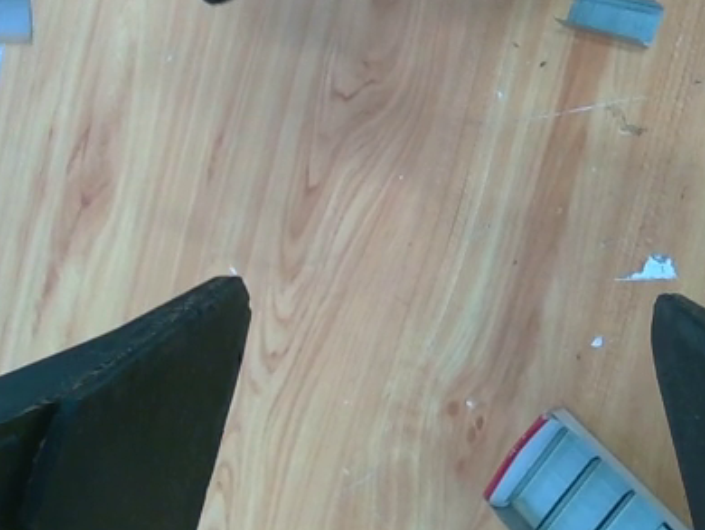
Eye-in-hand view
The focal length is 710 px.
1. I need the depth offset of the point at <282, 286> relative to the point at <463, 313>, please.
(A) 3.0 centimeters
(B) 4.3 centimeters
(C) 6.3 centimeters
C
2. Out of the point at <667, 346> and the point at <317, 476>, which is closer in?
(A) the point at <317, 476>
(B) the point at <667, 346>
B
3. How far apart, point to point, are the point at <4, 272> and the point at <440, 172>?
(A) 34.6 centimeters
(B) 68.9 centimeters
A
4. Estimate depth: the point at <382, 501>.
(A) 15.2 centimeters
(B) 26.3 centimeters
B
